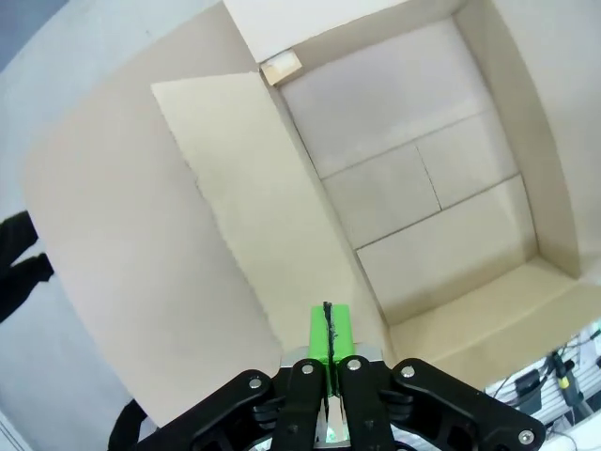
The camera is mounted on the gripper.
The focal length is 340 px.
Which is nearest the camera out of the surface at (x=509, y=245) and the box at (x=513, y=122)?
box at (x=513, y=122)
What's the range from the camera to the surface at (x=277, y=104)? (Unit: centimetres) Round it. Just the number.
31
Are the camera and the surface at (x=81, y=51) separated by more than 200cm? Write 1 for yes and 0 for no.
0
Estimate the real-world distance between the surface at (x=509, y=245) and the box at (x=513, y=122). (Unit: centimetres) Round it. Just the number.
17
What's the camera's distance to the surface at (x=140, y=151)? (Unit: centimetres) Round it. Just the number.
42
